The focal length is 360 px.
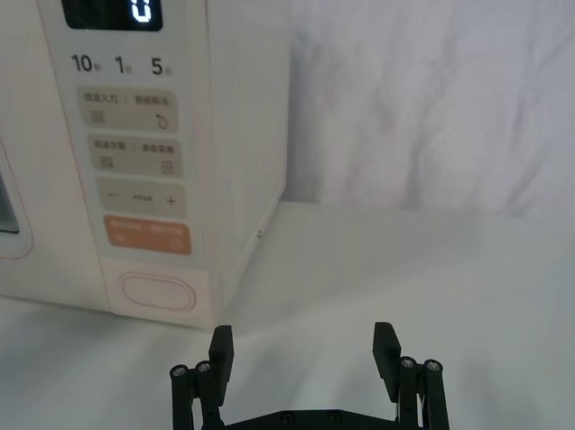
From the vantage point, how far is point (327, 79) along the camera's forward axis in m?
0.498

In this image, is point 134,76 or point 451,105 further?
point 451,105

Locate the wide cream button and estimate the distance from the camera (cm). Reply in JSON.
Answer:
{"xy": [158, 292], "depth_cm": 25.0}

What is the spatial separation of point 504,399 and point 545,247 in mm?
263

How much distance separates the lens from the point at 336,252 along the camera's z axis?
0.390 m

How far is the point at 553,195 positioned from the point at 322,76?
1.262 feet

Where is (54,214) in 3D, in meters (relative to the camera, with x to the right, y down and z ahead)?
(-0.155, -0.001, 0.236)

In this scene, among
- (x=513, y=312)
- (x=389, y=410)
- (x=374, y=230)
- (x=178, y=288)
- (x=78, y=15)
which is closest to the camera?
(x=78, y=15)

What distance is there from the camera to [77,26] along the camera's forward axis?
18.0 cm

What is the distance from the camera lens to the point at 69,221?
0.774 feet

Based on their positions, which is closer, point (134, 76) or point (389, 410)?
point (134, 76)

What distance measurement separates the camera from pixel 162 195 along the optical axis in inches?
8.42

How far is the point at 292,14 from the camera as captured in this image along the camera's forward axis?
41.9 centimetres

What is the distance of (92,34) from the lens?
7.10 inches

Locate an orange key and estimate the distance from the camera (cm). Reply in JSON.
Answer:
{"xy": [147, 234], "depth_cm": 22.8}

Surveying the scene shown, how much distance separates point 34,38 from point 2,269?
181 mm

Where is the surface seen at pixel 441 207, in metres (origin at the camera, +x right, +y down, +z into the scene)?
(0.241, -0.011, 0.551)

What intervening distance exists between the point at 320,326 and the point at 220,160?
15.3 cm

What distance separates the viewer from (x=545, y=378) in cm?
24.1
